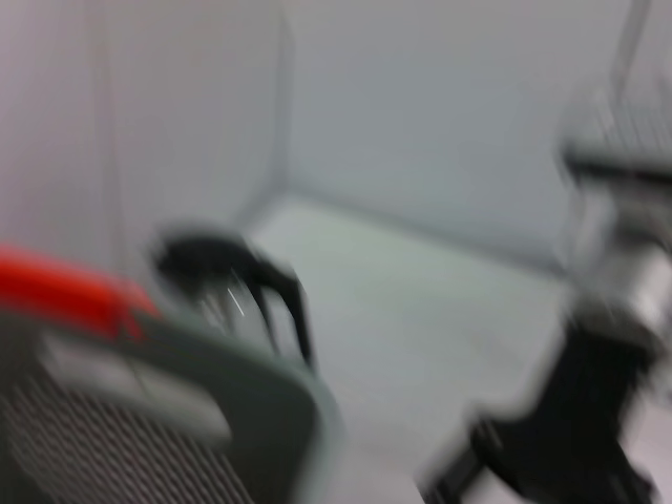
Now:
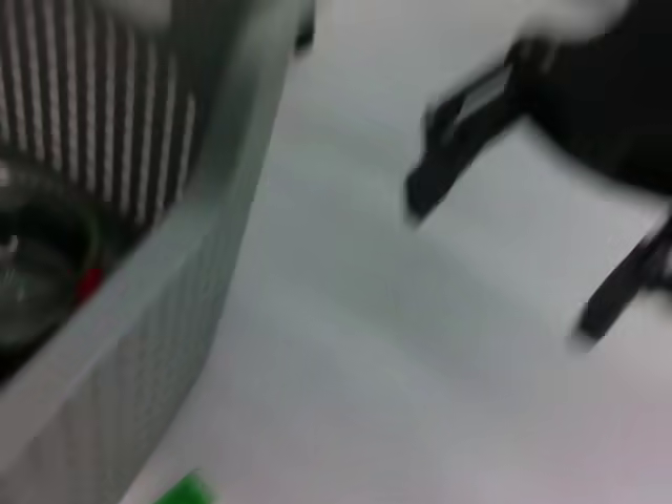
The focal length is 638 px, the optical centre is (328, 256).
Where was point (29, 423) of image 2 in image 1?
out of view
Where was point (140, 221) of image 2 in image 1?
out of view
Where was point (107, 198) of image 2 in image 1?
out of view
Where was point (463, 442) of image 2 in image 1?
out of view
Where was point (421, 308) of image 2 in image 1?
out of view
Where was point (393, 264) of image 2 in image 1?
out of view
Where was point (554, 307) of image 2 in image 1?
out of view
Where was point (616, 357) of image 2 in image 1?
out of view
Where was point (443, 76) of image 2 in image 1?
[409, 327]
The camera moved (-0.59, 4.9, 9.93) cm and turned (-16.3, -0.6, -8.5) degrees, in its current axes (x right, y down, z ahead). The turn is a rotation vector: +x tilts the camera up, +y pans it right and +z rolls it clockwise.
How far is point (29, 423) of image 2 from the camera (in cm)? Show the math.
Same point in image 1: out of view, so can't triangulate
Depth by eye ≈ 11.8 cm
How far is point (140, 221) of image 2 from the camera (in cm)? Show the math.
Same point in image 1: out of view, so can't triangulate
Depth by eye ≈ 31.7 cm
